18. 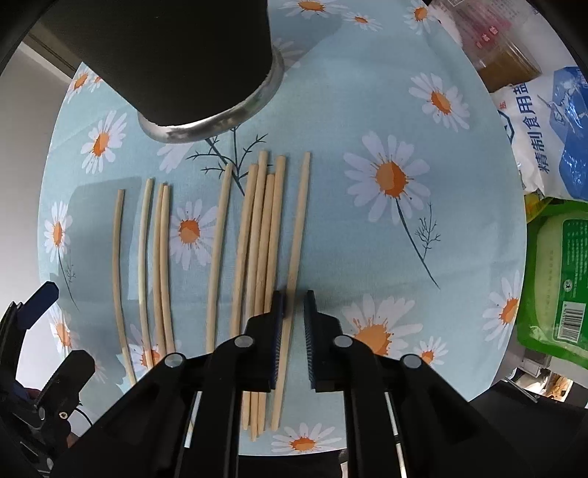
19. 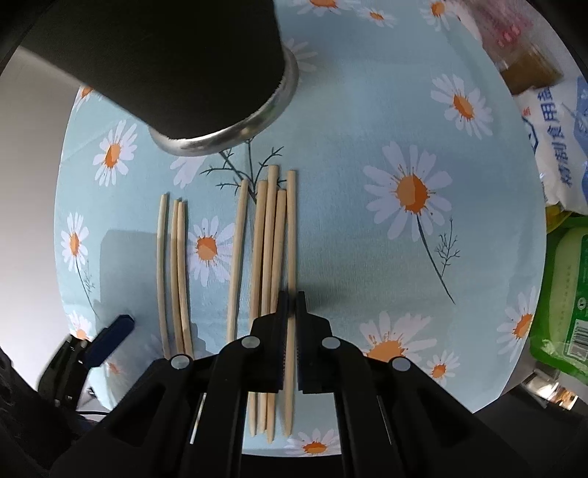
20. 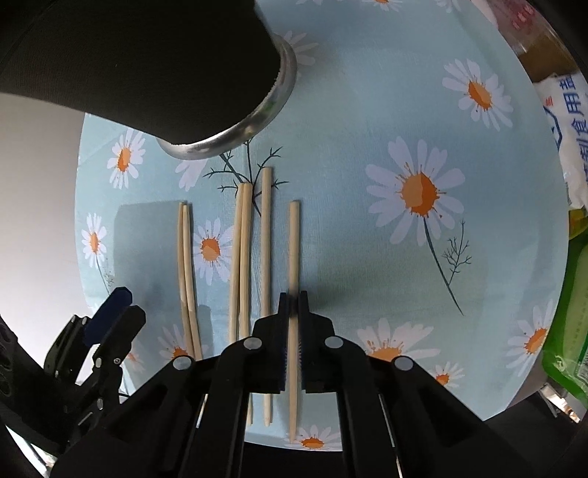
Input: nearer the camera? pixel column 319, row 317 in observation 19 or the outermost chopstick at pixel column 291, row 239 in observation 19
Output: Pixel column 319, row 317 in observation 19.
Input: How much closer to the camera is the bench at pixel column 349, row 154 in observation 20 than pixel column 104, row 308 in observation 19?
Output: 29 mm.
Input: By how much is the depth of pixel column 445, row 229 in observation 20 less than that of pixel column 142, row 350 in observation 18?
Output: 22 mm.
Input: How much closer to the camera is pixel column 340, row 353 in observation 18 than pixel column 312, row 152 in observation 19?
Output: 52 mm.
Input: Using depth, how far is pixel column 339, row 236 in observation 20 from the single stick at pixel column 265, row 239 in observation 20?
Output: 41 mm.
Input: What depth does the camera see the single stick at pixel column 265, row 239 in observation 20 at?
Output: 129 mm.
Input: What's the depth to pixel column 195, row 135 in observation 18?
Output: 127 mm.
